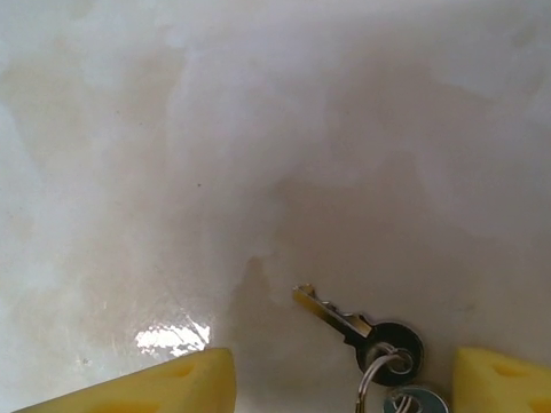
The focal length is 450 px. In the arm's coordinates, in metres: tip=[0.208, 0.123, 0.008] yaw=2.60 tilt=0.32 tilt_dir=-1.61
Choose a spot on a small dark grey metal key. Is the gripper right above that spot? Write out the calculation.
Small dark grey metal key: pixel (357, 331)
Spot straight below the gripper: (344, 367)
Gap right in the picture ≈ 0.003 m
Gap up in the picture ≈ 0.009 m
Picture right, in the arm's axes = (cos(yaw), sin(yaw)) = (cos(2.60), sin(2.60)) = (-0.857, 0.516)
Picture up, in the arm's axes = (-sin(yaw), cos(yaw)) = (-0.516, -0.857)
Move = gap right · picture right + gap up · picture up = 0.003 · (-0.857, 0.516) + 0.009 · (-0.516, -0.857) = (-0.007, -0.006) m
Target = tip + move = (0.208, 0.123) + (-0.007, -0.006) = (0.201, 0.117) m
Length of the move = √((-0.007)² + (-0.006)²) = 0.009 m
Lined up (within 0.02 m)? 0.009 < 0.02, so yes
